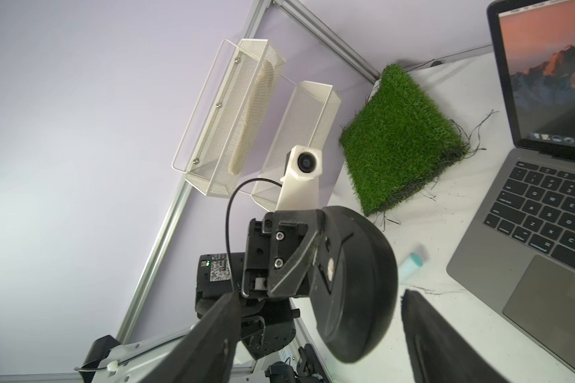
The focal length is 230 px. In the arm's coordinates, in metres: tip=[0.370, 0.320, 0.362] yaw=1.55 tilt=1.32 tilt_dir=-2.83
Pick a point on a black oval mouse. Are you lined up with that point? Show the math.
Black oval mouse: at (355, 275)
Spot straight below the gripper: (336, 308)
Gap right in the picture ≈ 0.013 m
Gap up in the picture ≈ 0.010 m
Picture right, in the arm's axes = (cos(yaw), sin(yaw)) = (cos(1.55), sin(1.55)) = (0.021, 1.000)
Picture up, in the arm's axes = (-sin(yaw), cos(yaw)) = (-1.000, 0.021)
Move = gap right × picture right + gap up × picture up = 0.013 × (0.021, 1.000) + 0.010 × (-1.000, 0.021) = (-0.010, 0.013) m
Goal = tip + move = (0.370, 0.320) + (-0.010, 0.013) = (0.360, 0.333) m
Distance to move = √((-0.010)² + 0.013²) = 0.016 m
Lined up (within 0.02 m)? 0.016 < 0.02, so yes
